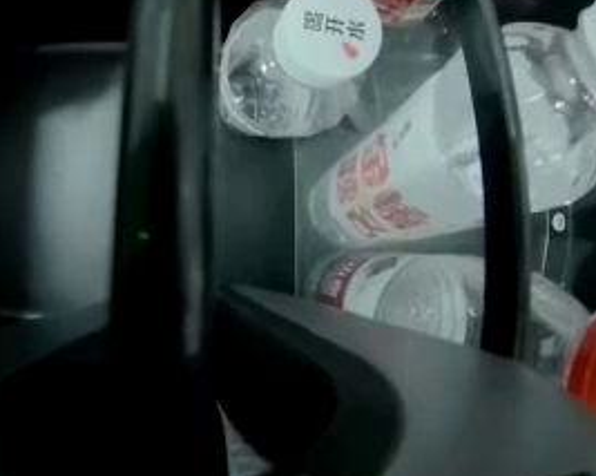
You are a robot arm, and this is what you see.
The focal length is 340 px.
**Estimate depth: pixel (x=271, y=249).
A. 258 cm
B. 31 cm
C. 62 cm
D. 127 cm**
B. 31 cm

**the camera and pixel (x=16, y=141) more than 12 cm apart?
A. No
B. Yes**
B. Yes

**Distance of pixel (x=264, y=229) relative to pixel (x=110, y=204)?
A. 27 cm
B. 14 cm
C. 98 cm
D. 52 cm**
B. 14 cm

